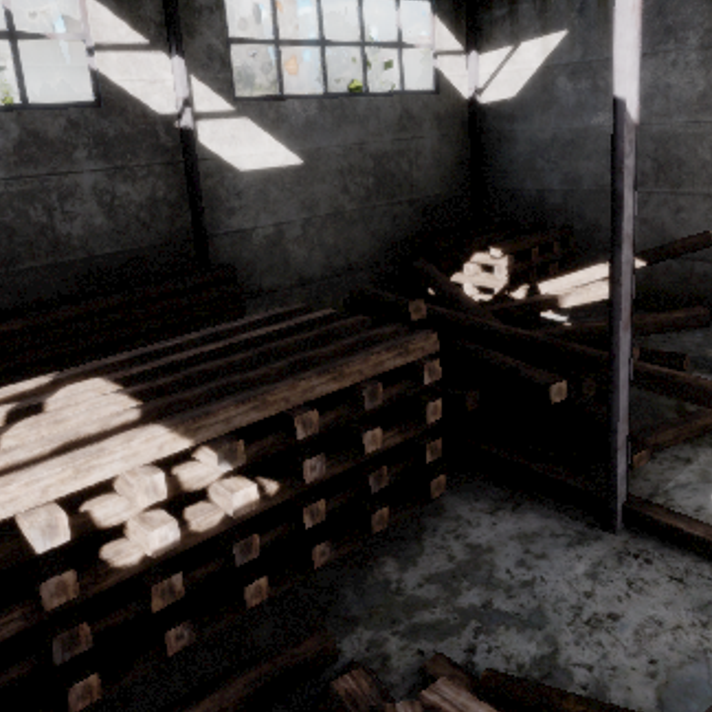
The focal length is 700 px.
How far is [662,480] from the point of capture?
834cm

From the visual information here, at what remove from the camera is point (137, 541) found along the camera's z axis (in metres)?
5.77

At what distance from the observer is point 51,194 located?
418 inches

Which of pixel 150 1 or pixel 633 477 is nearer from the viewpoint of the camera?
pixel 633 477

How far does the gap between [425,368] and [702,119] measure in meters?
9.27

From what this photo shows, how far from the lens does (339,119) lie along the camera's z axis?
14.0 m

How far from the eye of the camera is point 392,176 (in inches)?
603

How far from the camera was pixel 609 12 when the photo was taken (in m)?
13.6

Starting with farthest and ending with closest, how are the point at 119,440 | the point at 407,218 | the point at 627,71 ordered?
the point at 407,218 > the point at 627,71 > the point at 119,440

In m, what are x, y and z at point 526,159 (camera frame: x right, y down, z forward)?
(3.95, -4.62, 15.98)

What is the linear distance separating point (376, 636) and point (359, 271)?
9.89 meters

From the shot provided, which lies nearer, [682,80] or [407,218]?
[682,80]

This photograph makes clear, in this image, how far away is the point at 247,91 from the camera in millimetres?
41323

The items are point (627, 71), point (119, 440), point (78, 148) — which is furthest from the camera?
point (78, 148)

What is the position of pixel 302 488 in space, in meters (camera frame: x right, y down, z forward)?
(-0.52, 1.25, 6.88)

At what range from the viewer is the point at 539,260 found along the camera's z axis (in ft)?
47.5

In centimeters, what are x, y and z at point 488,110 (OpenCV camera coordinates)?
(317, -590, 1635)

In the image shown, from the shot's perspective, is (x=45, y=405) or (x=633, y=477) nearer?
(x=45, y=405)

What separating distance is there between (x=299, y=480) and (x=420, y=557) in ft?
5.34

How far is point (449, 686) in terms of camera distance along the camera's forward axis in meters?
3.56

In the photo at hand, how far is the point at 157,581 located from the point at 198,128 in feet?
28.1

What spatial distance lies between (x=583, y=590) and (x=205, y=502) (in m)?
3.55

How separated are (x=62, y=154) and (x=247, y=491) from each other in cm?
711
